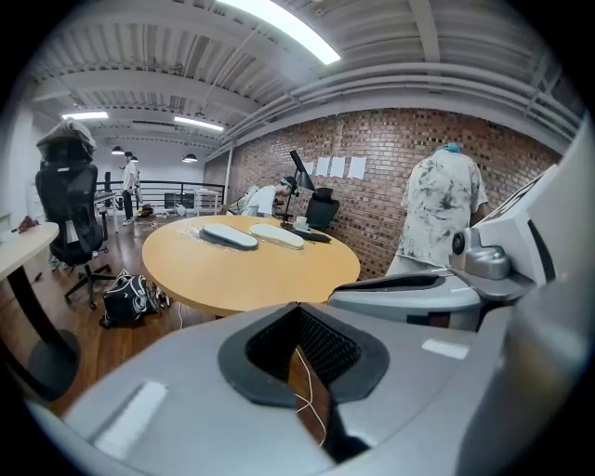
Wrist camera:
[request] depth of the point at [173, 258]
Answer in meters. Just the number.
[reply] 0.336
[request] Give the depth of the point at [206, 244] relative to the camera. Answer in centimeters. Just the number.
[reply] 47.4
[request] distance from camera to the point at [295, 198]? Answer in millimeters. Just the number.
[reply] 2512
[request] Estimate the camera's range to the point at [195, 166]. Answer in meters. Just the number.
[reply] 4.571
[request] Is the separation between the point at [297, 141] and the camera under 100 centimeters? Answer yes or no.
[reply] No.
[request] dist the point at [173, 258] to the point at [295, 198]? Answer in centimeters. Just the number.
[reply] 233.3
